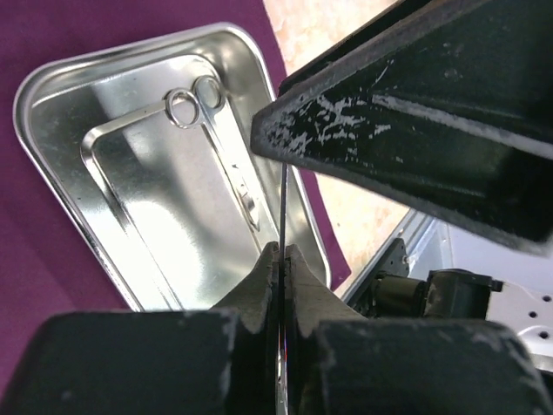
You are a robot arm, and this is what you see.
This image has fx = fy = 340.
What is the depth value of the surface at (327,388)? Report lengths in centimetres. It's about 3.2 cm away.
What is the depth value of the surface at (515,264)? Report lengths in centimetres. It's about 65.6 cm away.
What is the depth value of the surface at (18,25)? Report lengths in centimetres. It's about 17.9 cm away.
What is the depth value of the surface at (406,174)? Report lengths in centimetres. It's about 9.5 cm away.
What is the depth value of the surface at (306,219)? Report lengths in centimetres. It's about 30.4 cm away.
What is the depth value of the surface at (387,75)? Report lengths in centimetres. It's about 8.5 cm away.
